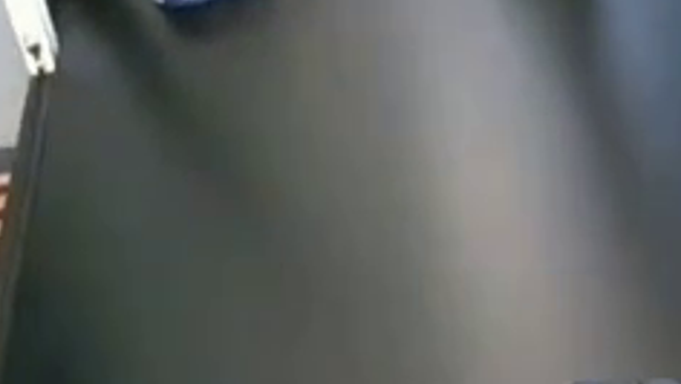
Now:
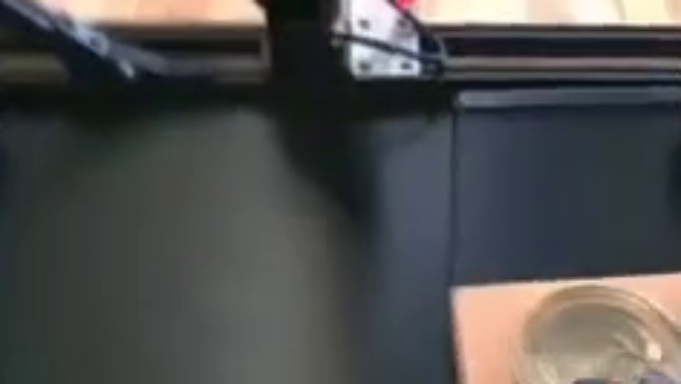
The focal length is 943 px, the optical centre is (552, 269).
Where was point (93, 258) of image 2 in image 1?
[367, 32]
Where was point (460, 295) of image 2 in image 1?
out of view
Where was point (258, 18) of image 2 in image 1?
out of view
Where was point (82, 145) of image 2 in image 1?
out of view
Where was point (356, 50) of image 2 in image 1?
out of view
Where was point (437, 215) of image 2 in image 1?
out of view
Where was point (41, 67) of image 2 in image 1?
out of view
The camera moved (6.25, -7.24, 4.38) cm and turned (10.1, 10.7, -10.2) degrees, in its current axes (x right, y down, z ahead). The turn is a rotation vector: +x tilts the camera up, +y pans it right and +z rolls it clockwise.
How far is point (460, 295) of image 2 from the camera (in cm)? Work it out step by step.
Same point in image 1: out of view, so can't triangulate
Depth ≈ 52.7 cm
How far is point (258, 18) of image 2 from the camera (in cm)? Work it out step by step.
Same point in image 1: out of view, so can't triangulate
Depth ≈ 74.2 cm
